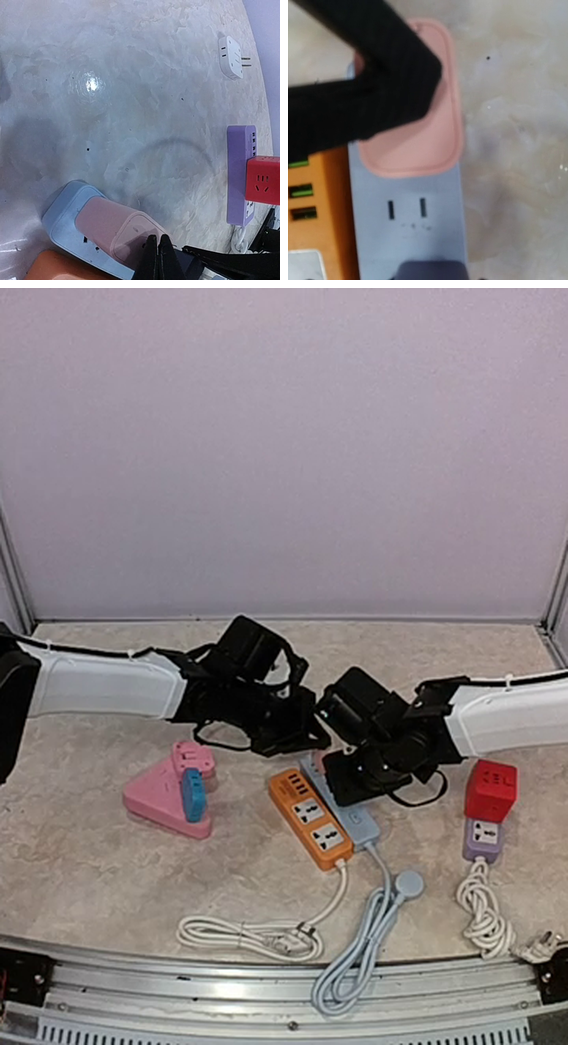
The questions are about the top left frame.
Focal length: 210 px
Query: How far is the spot at (239, 89) from the light blue power strip at (63, 219)?
Result: 0.331 m
Query: How far is the pink plug at (113, 227) from the spot at (176, 110)?
Result: 0.150 m
Query: How far is the spot at (165, 209) from the spot at (142, 143)?
Result: 0.075 m
